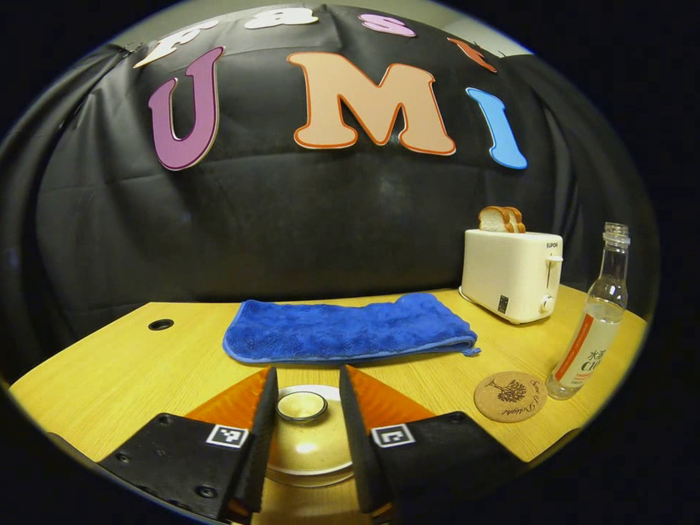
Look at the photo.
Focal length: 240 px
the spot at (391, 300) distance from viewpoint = 47 cm
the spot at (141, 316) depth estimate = 34 cm
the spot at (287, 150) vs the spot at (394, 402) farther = The spot at (287, 150)
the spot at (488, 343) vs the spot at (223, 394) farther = The spot at (488, 343)
